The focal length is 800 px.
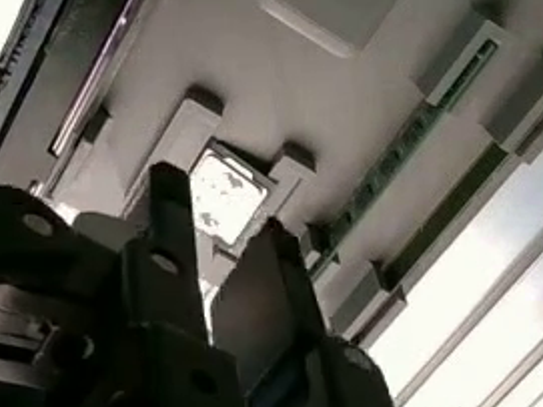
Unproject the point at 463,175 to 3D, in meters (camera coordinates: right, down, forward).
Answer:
(0.082, -0.011, 0.361)

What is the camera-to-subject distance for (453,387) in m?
0.414

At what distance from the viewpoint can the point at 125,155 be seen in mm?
349

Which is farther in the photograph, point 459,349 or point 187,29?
point 459,349

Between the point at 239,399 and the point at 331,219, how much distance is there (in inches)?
10.98

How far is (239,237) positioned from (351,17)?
177 mm

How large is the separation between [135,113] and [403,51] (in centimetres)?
11.3

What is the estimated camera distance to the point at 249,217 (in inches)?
13.88

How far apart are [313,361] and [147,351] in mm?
36

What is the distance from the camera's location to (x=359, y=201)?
13.58 inches

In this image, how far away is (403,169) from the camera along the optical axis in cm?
33.0

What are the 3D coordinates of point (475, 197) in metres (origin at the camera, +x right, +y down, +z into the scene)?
(0.085, -0.001, 0.354)

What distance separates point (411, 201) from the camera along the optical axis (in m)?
0.365

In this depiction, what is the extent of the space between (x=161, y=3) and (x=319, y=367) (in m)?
0.237

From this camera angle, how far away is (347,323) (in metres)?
0.364

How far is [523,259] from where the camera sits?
0.386 m

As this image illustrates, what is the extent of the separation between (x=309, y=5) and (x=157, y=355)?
0.400 feet

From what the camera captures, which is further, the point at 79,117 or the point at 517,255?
the point at 517,255

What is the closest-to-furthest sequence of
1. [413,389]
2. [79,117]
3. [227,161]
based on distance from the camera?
[79,117]
[227,161]
[413,389]

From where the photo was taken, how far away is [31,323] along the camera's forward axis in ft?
0.353

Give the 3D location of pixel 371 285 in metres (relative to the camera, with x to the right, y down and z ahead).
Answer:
(0.044, 0.037, 0.364)

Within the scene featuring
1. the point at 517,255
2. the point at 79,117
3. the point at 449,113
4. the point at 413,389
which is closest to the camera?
the point at 79,117

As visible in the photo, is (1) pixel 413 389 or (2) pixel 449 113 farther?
(1) pixel 413 389
